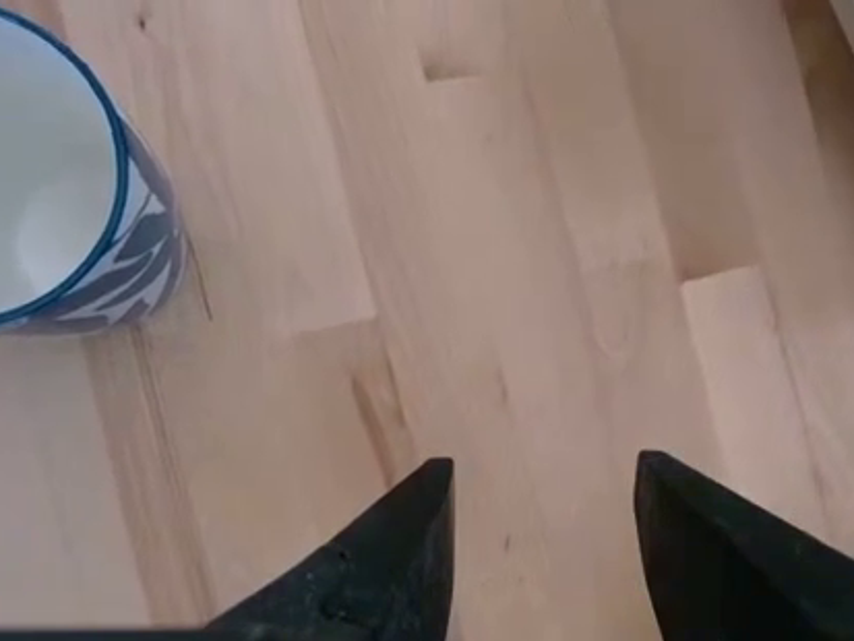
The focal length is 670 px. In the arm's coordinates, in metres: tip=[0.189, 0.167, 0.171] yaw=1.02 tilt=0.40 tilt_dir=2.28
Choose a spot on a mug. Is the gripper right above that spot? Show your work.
Mug: pixel (5, 228)
Where the gripper would land: (453, 425)
Gap right in the picture ~ -0.182 m
Gap up in the picture ~ 0.081 m
Picture right, in the arm's axes = (cos(yaw), sin(yaw)) = (cos(1.02), sin(1.02)) = (0.523, 0.852)
Picture up, in the arm's axes = (-sin(yaw), cos(yaw)) = (-0.852, 0.523)
Move = gap right * picture right + gap up * picture up = -0.182 * (0.523, 0.852) + 0.081 * (-0.852, 0.523) = (-0.164, -0.113) m
Goal = tip + move = (0.189, 0.167) + (-0.164, -0.113) = (0.025, 0.054) m
Distance to move = sqrt((-0.164)**2 + (-0.113)**2) = 0.199 m
Lined up (within 0.02 m)? 0.199 >= 0.02, so no
